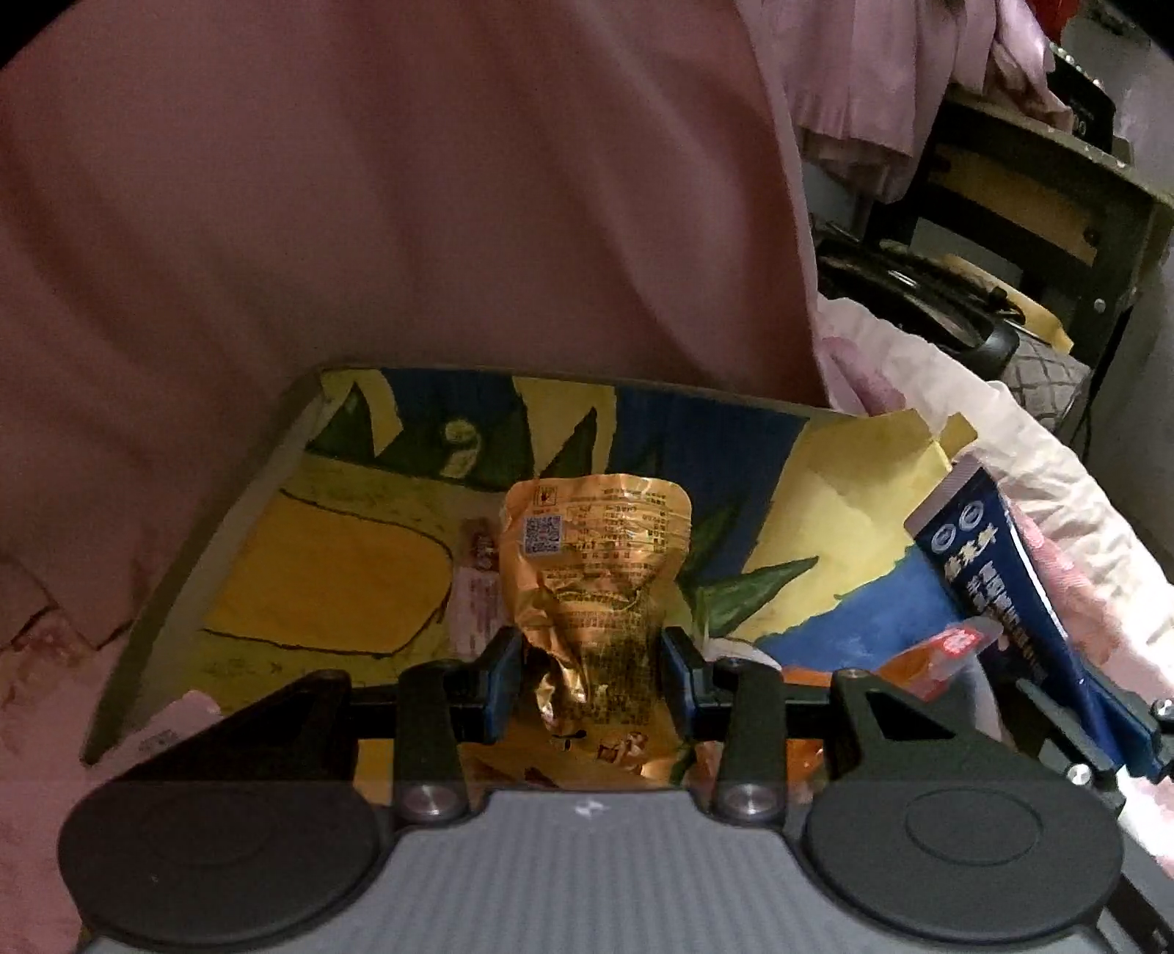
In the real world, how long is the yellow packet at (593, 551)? 2.8 inches
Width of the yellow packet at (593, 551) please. 1.7 inches
